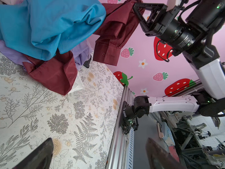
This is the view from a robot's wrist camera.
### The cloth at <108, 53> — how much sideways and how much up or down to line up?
It needs 0.026 meters right and 0.044 meters up.

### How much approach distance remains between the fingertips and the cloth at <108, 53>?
I'd say 0.245 meters.

